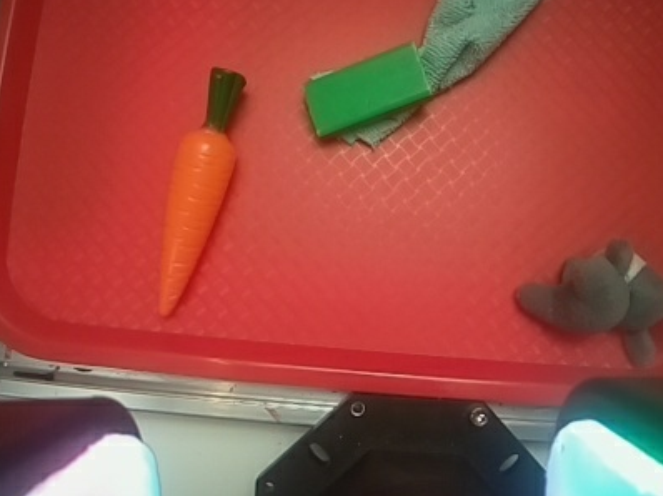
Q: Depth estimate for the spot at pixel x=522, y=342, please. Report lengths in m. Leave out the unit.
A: 0.280
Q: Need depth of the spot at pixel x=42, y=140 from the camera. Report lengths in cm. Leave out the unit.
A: 29.4
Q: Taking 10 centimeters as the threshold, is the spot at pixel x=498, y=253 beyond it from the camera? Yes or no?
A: yes
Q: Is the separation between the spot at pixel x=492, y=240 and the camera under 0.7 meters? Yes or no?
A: yes
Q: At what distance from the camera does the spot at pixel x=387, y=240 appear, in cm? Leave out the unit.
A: 28.5
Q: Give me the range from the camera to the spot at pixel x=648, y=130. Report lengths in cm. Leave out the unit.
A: 28.5
